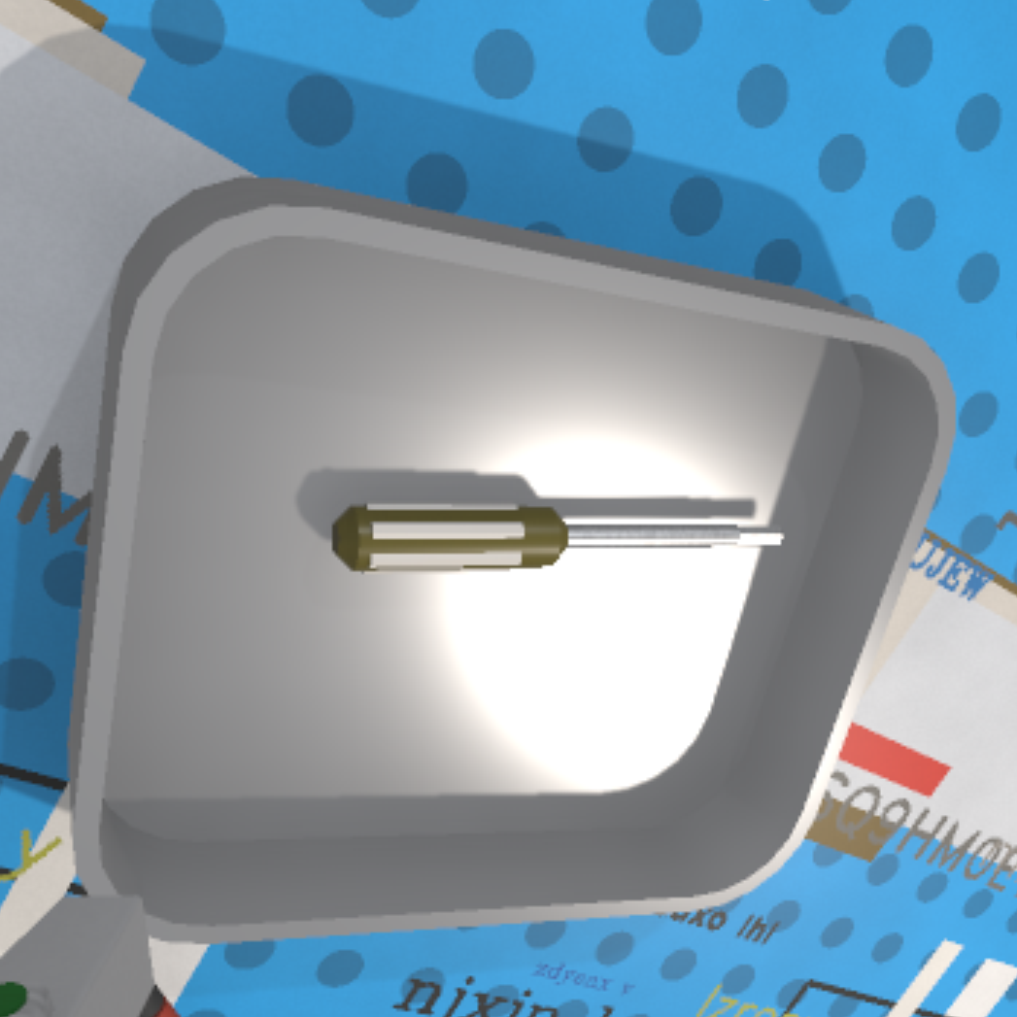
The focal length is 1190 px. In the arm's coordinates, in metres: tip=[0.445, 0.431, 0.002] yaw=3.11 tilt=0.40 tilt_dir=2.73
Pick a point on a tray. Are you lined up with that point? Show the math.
Tray: pixel (473, 686)
Where the gripper would land: (419, 567)
Gap right in the image ~ 0.012 m
Gap up in the image ~ -0.033 m
Image right, in the arm's axes = (cos(yaw), sin(yaw)) = (cos(3.11), sin(3.11)) = (-1.000, 0.032)
Image up, in the arm's axes = (-sin(yaw), cos(yaw)) = (-0.032, -1.000)
Move = gap right * image right + gap up * image up = 0.012 * (-1.000, 0.032) + (-0.033) * (-0.032, -1.000) = (-0.011, 0.033) m
New position = tip + move = (0.445, 0.431) + (-0.011, 0.033) = (0.434, 0.464) m
Distance to move = sqrt((-0.011)**2 + 0.033**2) = 0.035 m
Lined up (within 0.02 m)? 0.035 >= 0.02, so no
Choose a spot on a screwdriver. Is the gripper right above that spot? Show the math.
Screwdriver: pixel (499, 537)
Where the gripper would land: (419, 567)
Gap right in the image ~ 0.015 m
Gap up in the image ~ 0.004 m
Image right, in the arm's axes = (cos(yaw), sin(yaw)) = (cos(3.11), sin(3.11)) = (-1.000, 0.032)
Image up, in the arm's axes = (-sin(yaw), cos(yaw)) = (-0.032, -1.000)
Move = gap right * image right + gap up * image up = 0.015 * (-1.000, 0.032) + 0.004 * (-0.032, -1.000) = (-0.015, -0.004) m
New position = tip + move = (0.445, 0.431) + (-0.015, -0.004) = (0.430, 0.427) m
Distance to move = sqrt((-0.015)**2 + (-0.004)**2) = 0.016 m
Lined up (within 0.02 m)? 0.016 < 0.02, so yes
